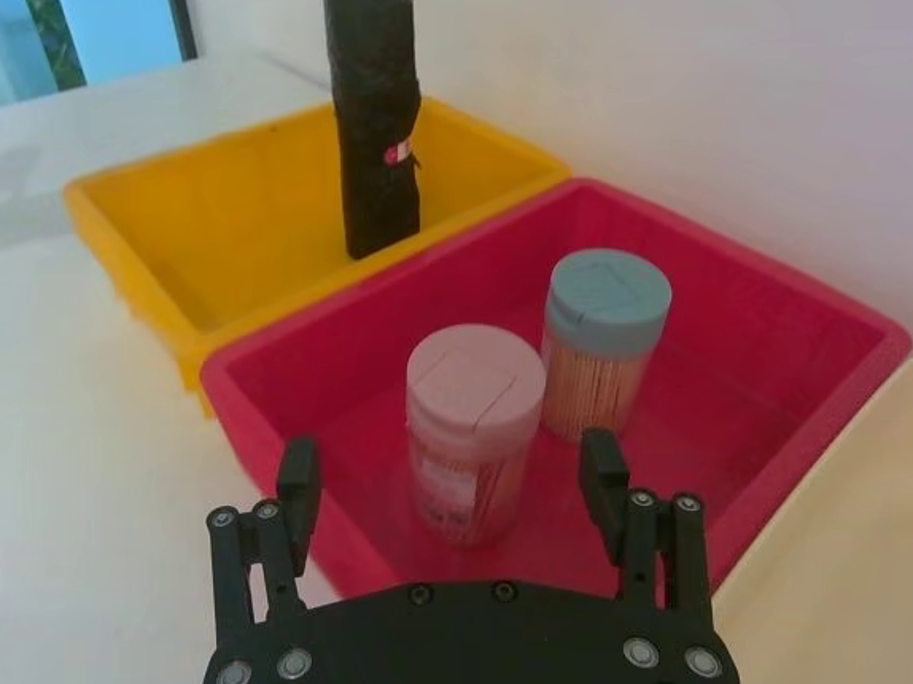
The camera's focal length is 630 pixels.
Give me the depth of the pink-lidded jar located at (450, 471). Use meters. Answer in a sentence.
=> In camera coordinates, the pink-lidded jar located at (450, 471) has a depth of 0.227m.
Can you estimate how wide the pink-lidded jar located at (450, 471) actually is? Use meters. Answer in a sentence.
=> From the image, the width of the pink-lidded jar located at (450, 471) is estimated at 0.045m.
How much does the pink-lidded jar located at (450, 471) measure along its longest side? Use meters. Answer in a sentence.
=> The maximum extent of the pink-lidded jar located at (450, 471) is roughly 0.091m.
